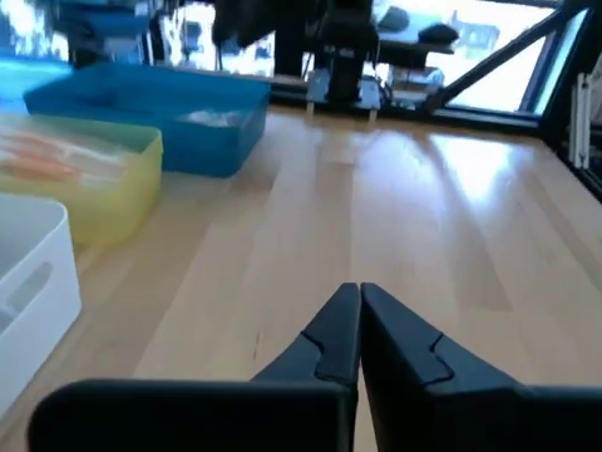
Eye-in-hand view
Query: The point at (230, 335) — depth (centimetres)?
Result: 29.7
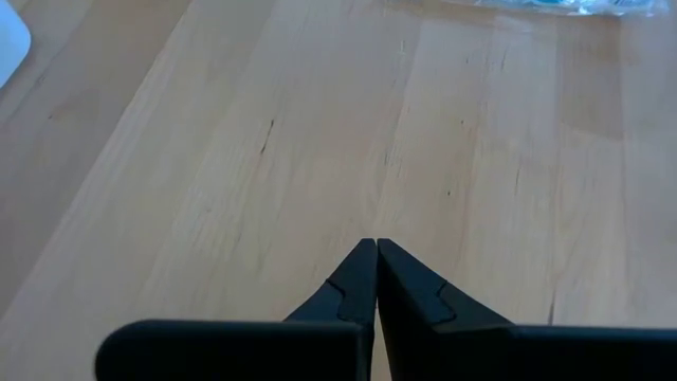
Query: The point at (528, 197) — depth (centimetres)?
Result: 19.1
